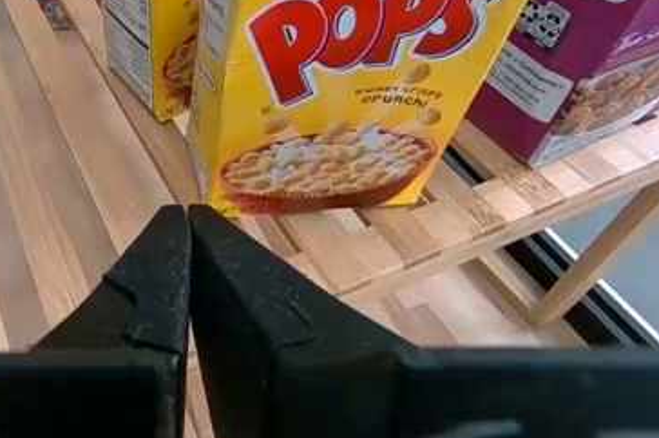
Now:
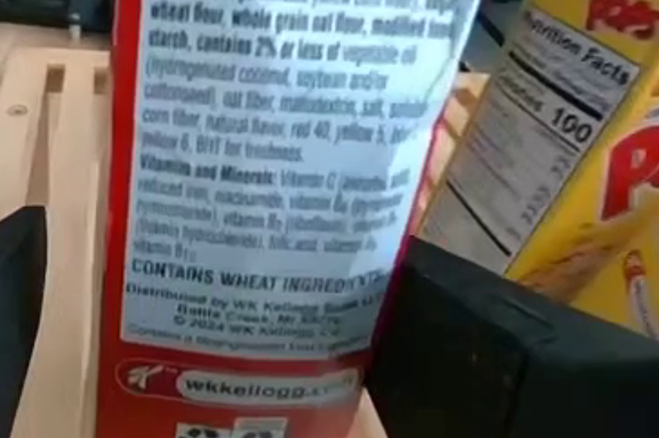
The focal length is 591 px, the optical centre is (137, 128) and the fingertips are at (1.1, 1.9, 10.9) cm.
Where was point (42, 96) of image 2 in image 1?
out of view
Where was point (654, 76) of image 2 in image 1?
out of view
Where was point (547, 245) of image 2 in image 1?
[165, 29]
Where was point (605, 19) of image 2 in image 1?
out of view
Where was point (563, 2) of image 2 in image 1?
out of view
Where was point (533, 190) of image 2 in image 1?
out of view
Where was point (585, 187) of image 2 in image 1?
out of view
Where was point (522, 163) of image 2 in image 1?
out of view
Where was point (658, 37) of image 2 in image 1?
out of view
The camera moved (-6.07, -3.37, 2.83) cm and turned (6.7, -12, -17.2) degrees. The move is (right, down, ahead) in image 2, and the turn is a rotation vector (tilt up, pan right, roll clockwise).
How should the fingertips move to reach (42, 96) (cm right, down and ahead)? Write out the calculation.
Match in image 1: out of view, so can't triangulate
Depth by eye ≈ 28.1 cm
Right of the camera = (x - centre x) · depth / focal length = (42 - 137) · 28.1 / 591 = -4.5 cm
Down from the camera = (y - centre y) · depth / focal length = (96 - 128) · 28.1 / 591 = -1.5 cm
Offset = (right, down, depth) - fingertips = (-4.5, -1.5, 28.1) - (1.1, 1.9, 10.9) = (-5.6, -3.4, 17.2) cm
Between the fingers? no
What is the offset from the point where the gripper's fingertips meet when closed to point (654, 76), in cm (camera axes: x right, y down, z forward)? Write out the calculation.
Match in image 1: out of view, so can't triangulate
Depth by eye ≈ 13.5 cm
Right of the camera ≈ 12.0 cm
Down from the camera ≈ -1.2 cm
Offset = (right, down, depth) - fingertips = (12.0, -1.2, 13.5) - (1.1, 1.9, 10.9) = (10.9, -3.1, 2.6) cm
Between the fingers? no
